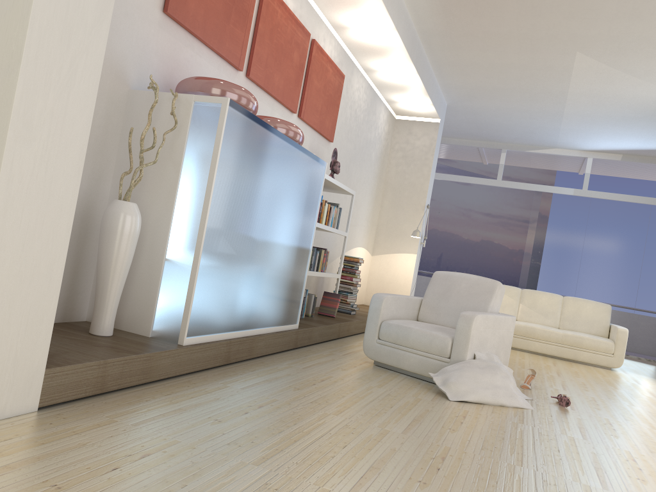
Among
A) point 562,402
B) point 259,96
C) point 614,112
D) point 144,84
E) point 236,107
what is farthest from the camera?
point 614,112

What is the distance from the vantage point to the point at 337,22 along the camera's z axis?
5.97 m

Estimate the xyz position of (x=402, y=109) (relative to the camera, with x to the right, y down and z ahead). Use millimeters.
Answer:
(1144, -2097, 8709)

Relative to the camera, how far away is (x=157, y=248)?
10.6 ft

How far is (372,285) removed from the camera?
29.6 ft

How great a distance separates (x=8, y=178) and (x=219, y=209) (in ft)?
4.65

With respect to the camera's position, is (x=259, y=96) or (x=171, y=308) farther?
(x=259, y=96)

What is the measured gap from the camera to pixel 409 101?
826cm

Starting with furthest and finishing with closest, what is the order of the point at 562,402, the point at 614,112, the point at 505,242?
the point at 505,242
the point at 614,112
the point at 562,402

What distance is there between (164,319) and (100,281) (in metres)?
0.41

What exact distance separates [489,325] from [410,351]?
623 millimetres

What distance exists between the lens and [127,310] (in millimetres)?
3256

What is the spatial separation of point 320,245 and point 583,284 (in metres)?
6.00

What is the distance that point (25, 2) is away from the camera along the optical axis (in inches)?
74.8

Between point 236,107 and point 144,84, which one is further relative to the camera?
point 144,84

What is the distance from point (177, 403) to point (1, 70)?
1.54 metres

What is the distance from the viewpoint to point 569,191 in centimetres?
1058

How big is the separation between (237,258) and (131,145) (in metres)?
0.94

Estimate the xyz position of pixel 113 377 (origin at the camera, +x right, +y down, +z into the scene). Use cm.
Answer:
(-97, 60, 257)

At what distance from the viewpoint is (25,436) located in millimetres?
1925

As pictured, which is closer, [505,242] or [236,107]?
[236,107]

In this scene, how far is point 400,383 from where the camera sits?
400cm

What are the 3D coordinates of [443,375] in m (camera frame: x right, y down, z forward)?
(0.80, 0.89, 3.92)
